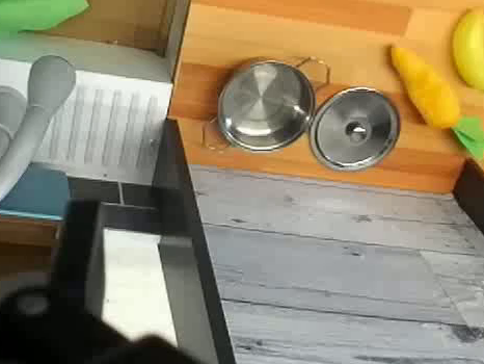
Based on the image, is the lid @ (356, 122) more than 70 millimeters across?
Yes
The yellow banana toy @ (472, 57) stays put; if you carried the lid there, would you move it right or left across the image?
Right
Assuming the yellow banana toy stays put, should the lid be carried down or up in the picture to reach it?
Up
